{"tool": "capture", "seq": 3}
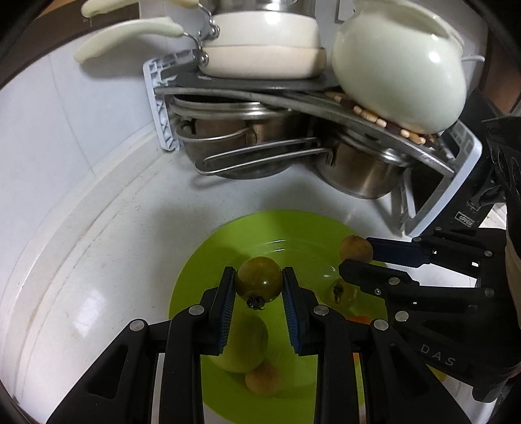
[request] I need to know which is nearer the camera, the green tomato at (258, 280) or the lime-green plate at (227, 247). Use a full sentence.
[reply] The nearer to the camera, of the green tomato at (258, 280) and the lime-green plate at (227, 247), is the green tomato.
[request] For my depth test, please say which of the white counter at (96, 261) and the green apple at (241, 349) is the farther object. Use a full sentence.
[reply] Seen from the camera, of the white counter at (96, 261) and the green apple at (241, 349) the further one is the white counter.
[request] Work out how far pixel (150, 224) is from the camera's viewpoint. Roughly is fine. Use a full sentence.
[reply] In camera coordinates, pixel (150, 224) has a depth of 224 mm.
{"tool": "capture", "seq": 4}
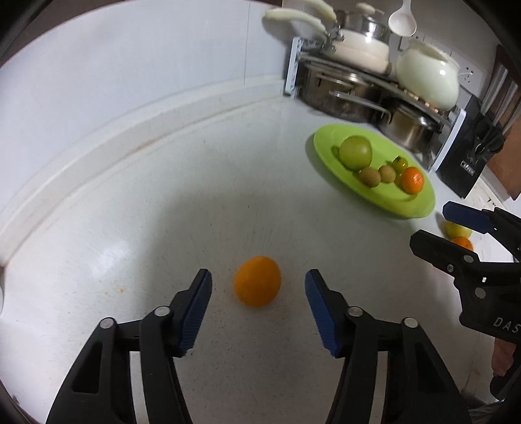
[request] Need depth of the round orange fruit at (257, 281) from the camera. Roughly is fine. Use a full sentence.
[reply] By my estimate, the round orange fruit at (257, 281) is 130 mm from the camera.
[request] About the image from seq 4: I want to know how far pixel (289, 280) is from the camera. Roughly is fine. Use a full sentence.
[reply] Along the camera's viewing axis, pixel (289, 280) is 159 mm out.
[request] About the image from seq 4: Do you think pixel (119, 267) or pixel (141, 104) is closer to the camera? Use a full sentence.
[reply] Between pixel (119, 267) and pixel (141, 104), the one closer to the camera is pixel (119, 267).
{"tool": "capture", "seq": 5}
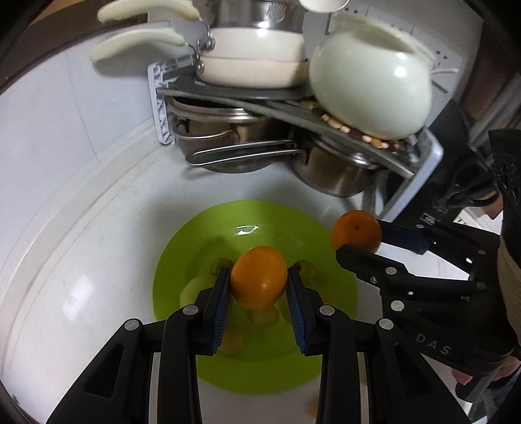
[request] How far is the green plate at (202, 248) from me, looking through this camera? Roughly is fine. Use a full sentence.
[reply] Along the camera's viewing axis, the green plate at (202, 248) is 220 mm out.
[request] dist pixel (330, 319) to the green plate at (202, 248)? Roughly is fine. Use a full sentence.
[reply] The distance of pixel (330, 319) from the green plate at (202, 248) is about 179 mm.
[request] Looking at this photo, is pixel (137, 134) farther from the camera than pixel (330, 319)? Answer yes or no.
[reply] yes
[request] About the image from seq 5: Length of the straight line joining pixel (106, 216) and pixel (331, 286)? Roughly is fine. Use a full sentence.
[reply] The real-world distance between pixel (106, 216) and pixel (331, 286) is approximately 323 mm.
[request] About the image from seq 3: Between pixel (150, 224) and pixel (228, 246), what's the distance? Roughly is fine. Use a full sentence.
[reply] The segment joining pixel (150, 224) and pixel (228, 246) has a length of 111 mm.
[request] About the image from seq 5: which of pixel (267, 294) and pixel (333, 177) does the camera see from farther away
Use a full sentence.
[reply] Out of pixel (267, 294) and pixel (333, 177), the one further from the camera is pixel (333, 177).
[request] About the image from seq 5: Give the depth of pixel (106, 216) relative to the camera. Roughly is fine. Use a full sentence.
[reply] Along the camera's viewing axis, pixel (106, 216) is 236 mm out.
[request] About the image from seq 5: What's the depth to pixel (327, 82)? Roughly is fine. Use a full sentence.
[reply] From where the picture was taken, pixel (327, 82) is about 166 mm away.
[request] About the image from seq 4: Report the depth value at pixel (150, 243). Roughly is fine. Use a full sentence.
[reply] Pixel (150, 243) appears at a camera distance of 169 mm.
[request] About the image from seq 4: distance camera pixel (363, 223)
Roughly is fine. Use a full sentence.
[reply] The estimated depth of pixel (363, 223) from the camera is 206 mm.
